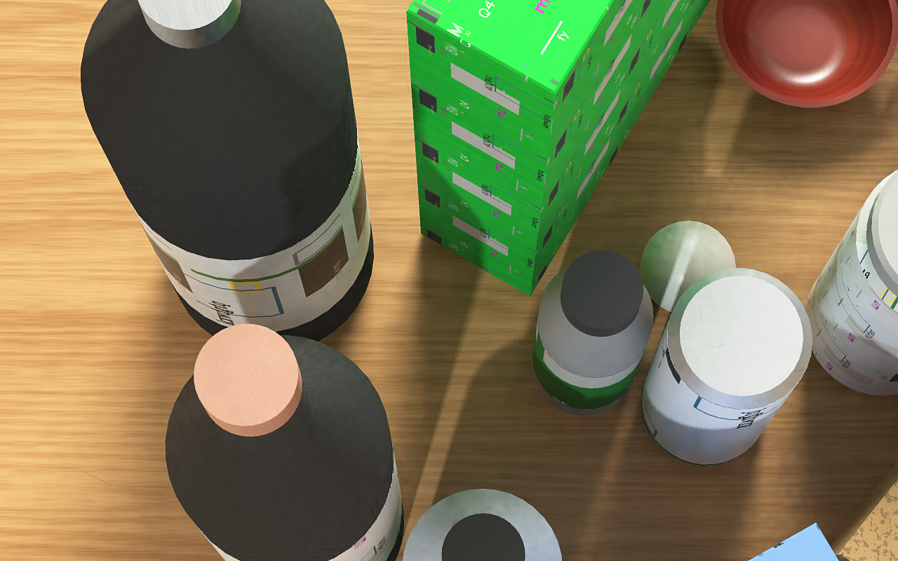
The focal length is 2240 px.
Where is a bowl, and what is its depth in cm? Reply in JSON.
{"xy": [808, 46], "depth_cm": 98.0}
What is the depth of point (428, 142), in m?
0.828
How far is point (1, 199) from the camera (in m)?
0.969
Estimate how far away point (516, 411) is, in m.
0.945
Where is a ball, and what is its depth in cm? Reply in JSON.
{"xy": [682, 259], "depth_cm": 92.0}
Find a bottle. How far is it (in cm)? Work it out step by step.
Location: (591, 333)
Edges: (538, 317), (644, 347)
Size in pixels = sqrt((644 - 538)^2 + (347 - 317)^2) = 110 px
Real size ≈ 4.2 cm
Depth = focal length * real size / size in pixels = 2240 * 4.2 / 110 = 85.5 cm
